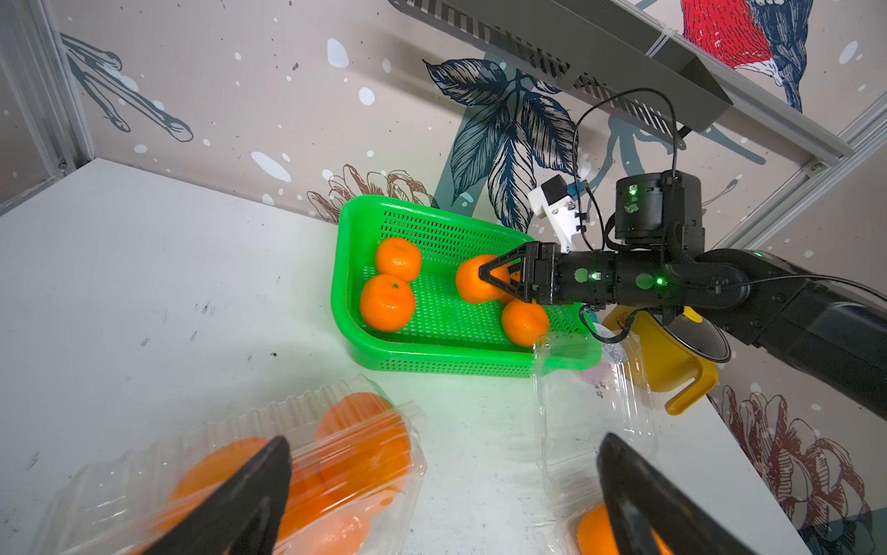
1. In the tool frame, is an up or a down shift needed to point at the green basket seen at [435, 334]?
down
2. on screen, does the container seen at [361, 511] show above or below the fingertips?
Below
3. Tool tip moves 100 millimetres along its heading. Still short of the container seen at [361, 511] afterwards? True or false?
False
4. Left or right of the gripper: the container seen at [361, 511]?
left
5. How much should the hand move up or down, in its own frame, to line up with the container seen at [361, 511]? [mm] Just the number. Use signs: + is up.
-136
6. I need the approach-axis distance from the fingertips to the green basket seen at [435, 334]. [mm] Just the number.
317
